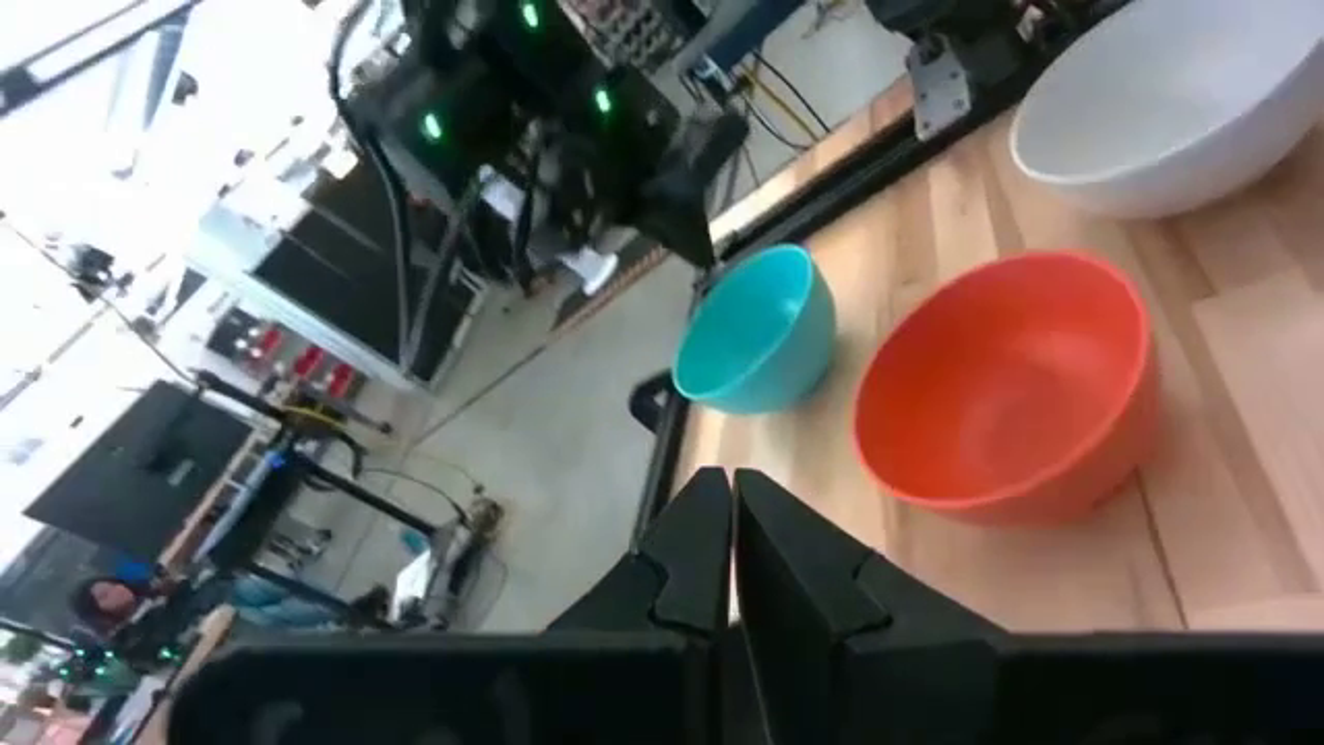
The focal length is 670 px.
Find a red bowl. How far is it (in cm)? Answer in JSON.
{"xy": [1008, 390], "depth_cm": 38.3}
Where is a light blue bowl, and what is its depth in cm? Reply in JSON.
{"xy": [733, 330], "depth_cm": 59.6}
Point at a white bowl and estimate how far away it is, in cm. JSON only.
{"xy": [1174, 104], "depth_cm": 40.4}
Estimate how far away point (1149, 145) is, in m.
0.407
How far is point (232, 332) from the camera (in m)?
4.469
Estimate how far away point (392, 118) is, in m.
0.336
